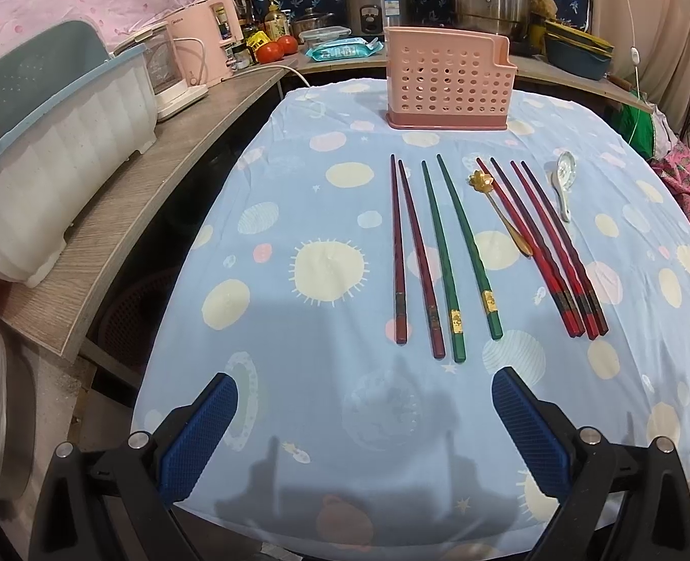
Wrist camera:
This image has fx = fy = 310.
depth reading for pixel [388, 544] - 133 mm
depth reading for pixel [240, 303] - 252 mm
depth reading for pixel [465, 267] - 246 mm
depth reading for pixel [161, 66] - 528 mm
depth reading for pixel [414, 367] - 202 mm
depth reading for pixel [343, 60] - 667 mm
